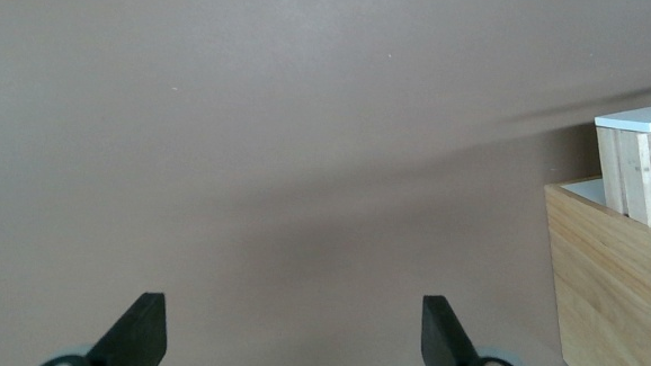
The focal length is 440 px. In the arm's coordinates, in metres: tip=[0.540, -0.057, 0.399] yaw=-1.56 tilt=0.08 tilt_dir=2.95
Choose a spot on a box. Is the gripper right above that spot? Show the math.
Box: pixel (616, 266)
Spot straight below the gripper: (320, 134)
Gap right in the picture ~ 0.319 m
Gap up in the picture ~ -0.128 m
Picture right, in the arm's axes = (cos(yaw), sin(yaw)) = (cos(-1.56), sin(-1.56)) = (0.011, -1.000)
Picture up, in the arm's axes = (-sin(yaw), cos(yaw)) = (1.000, 0.011)
Move = gap right * picture right + gap up * picture up = 0.319 * (0.011, -1.000) + (-0.128) * (1.000, 0.011) = (-0.124, -0.320) m
New position = tip + move = (0.540, -0.057) + (-0.124, -0.320) = (0.416, -0.377) m
Length of the move = sqrt((-0.124)**2 + (-0.320)**2) = 0.343 m
Lined up (within 0.02 m)? 0.343 >= 0.02, so no
